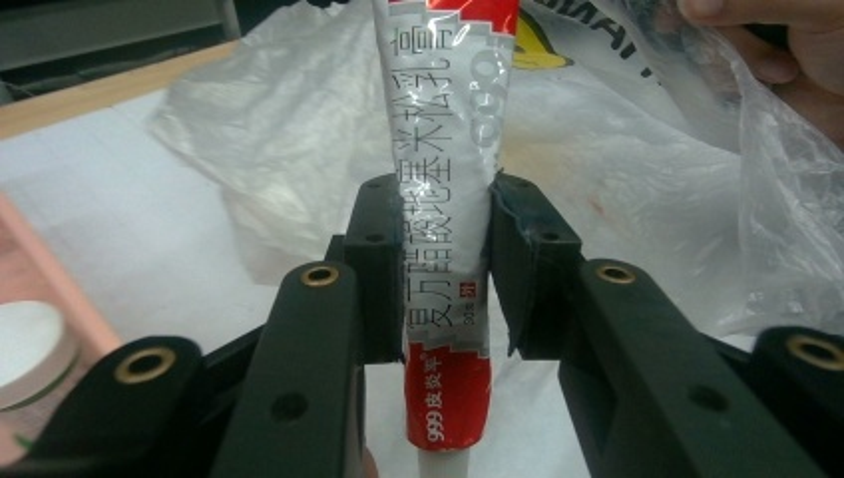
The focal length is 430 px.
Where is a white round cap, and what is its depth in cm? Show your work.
Location: (38, 345)
Edge pixels: (38, 301), (38, 391)
Size in the image = 391 − 301 = 90 px
Real size ≈ 3.5 cm
Distance = focal length × real size / size in the image = 430 × 3.5 / 90 = 16.7 cm
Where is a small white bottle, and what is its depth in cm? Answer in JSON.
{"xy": [42, 371], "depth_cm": 15.6}
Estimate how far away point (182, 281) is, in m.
0.250
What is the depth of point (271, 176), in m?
0.315
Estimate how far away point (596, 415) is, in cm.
6.9
